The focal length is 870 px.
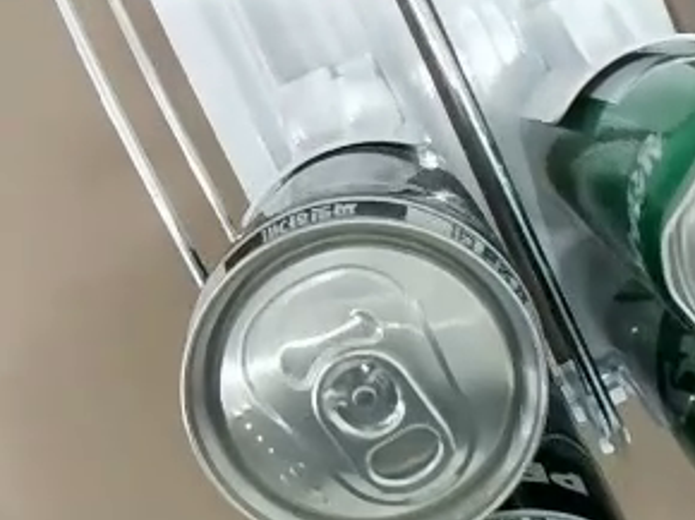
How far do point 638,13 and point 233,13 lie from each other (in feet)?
0.387

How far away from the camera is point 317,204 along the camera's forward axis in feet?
0.408

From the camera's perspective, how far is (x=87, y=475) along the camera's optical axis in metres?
0.291

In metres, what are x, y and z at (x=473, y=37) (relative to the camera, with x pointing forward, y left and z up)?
(0.244, -0.035, 0.065)

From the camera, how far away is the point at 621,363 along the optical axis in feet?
0.859

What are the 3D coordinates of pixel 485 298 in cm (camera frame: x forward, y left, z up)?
(11.9, -1.9, -0.5)

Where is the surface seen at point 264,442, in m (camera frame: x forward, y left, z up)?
(0.127, 0.013, -0.027)

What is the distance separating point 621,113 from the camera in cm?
16.1

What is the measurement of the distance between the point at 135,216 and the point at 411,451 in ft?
0.553

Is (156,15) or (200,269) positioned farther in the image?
(200,269)

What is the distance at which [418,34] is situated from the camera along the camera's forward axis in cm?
24.6

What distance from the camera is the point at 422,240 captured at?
119 mm

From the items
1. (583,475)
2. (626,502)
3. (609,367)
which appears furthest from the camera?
(626,502)

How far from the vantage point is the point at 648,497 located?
28.9cm

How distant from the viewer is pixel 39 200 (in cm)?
26.8

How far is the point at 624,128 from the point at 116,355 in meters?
0.187

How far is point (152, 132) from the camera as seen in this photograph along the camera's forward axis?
0.860 feet

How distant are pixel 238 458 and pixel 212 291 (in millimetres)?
26

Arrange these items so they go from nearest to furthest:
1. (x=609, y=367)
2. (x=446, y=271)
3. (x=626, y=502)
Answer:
(x=446, y=271) → (x=609, y=367) → (x=626, y=502)

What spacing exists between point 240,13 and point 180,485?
0.514 ft

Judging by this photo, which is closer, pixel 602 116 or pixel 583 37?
pixel 602 116

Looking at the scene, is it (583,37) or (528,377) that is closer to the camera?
(528,377)

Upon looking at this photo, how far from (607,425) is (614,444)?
1.1 centimetres
